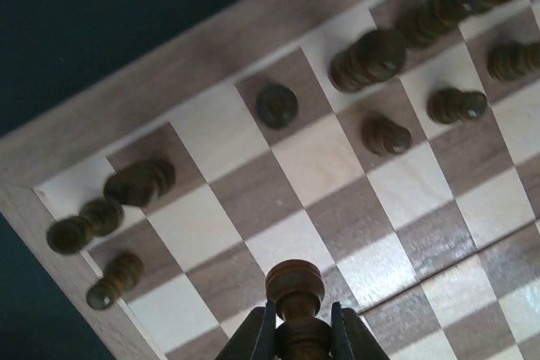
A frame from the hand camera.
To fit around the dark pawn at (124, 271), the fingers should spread 1 centimeter.
